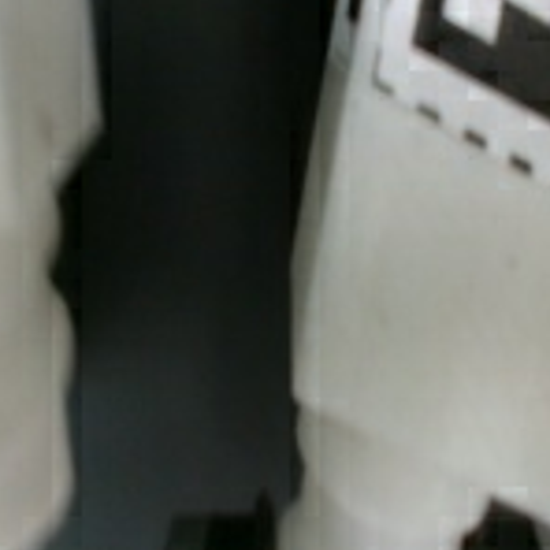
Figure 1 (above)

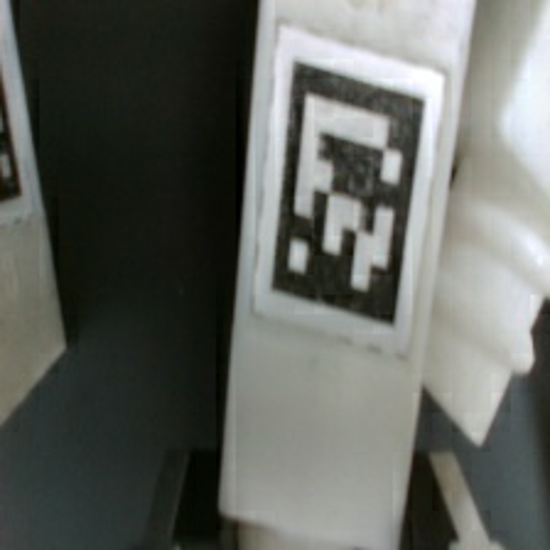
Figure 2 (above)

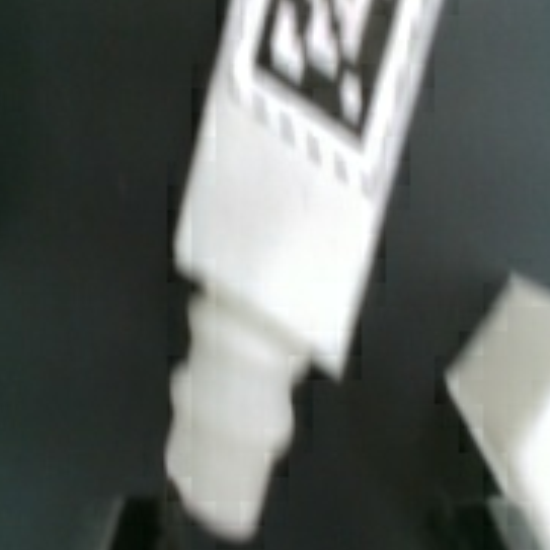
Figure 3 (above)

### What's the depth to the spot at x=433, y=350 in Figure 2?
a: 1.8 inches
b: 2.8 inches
b

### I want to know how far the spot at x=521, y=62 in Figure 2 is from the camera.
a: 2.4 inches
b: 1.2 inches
a

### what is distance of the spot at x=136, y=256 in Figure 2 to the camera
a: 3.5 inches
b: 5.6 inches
a

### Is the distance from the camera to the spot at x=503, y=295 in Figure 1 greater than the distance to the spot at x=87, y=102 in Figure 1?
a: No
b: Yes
a

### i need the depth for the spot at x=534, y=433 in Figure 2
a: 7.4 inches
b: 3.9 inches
b

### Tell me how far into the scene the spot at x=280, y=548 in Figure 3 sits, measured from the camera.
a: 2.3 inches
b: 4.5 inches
b

